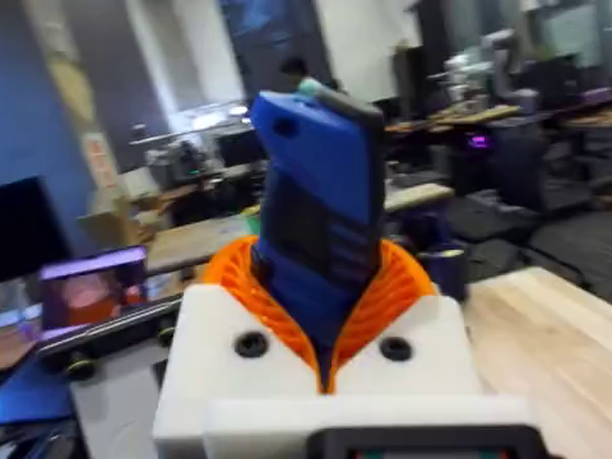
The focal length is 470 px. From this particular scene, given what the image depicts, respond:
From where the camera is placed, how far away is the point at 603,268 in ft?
9.295

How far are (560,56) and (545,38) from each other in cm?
67.0

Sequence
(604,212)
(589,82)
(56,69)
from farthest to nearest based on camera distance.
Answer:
(589,82) → (604,212) → (56,69)

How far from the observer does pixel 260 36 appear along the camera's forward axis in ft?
17.515

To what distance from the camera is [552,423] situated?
1.837 feet

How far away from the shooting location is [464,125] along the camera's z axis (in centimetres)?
489.5

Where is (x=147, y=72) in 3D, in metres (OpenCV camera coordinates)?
(-1.454, -1.448, 4.286)

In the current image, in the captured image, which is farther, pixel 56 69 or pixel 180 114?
pixel 180 114

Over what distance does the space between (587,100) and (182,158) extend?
3829 mm

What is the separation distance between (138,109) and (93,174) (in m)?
1.243

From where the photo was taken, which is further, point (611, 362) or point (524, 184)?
point (524, 184)

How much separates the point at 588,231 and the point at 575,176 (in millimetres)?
915

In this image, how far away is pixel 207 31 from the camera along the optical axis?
501.7cm

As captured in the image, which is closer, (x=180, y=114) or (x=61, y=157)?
(x=61, y=157)

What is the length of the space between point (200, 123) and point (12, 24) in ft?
6.550

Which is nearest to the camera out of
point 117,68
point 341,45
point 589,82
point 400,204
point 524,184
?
point 400,204

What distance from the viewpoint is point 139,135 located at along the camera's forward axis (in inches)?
167.29

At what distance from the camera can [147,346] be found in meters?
0.358

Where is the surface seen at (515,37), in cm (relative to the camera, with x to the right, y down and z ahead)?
(223.8, -205.2, 488.6)

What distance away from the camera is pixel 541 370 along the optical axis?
2.166ft

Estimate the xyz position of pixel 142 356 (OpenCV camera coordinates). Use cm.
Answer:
(-12.3, 9.5, 35.5)

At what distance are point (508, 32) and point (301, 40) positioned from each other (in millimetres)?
2297

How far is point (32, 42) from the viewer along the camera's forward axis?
3.076 m
